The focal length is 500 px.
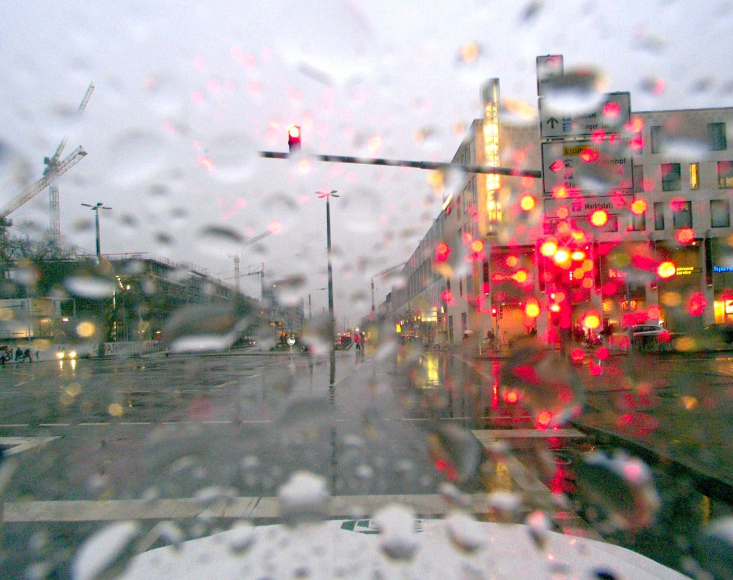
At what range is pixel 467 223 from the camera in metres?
11.9

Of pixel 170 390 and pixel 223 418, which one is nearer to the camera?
pixel 223 418

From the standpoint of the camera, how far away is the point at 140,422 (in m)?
8.56

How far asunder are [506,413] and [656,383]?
5.45 meters

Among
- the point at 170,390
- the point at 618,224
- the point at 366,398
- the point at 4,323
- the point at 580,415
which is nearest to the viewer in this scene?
the point at 580,415

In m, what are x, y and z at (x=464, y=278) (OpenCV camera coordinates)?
(10.62, -1.14, 53.20)

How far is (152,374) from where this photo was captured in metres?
42.0

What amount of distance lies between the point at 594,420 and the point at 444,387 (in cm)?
4930

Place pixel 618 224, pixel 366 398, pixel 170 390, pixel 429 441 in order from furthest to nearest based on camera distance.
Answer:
pixel 429 441 > pixel 618 224 > pixel 170 390 > pixel 366 398

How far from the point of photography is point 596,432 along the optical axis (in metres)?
6.99

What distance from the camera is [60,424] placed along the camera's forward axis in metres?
8.38

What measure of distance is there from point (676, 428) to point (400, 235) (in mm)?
51436

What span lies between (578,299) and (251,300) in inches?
1246

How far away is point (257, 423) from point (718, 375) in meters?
11.7

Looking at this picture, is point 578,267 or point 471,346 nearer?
point 578,267

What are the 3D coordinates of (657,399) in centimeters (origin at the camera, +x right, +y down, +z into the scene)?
(571, 213, 943)

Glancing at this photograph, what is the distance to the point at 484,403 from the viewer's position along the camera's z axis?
147 feet

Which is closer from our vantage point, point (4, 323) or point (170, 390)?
point (170, 390)

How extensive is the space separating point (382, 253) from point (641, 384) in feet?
154

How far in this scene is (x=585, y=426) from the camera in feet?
24.5

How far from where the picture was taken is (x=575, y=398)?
10742 millimetres

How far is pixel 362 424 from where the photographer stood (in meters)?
7.95

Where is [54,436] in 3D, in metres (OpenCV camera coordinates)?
(-4.73, 2.20, 7.48)
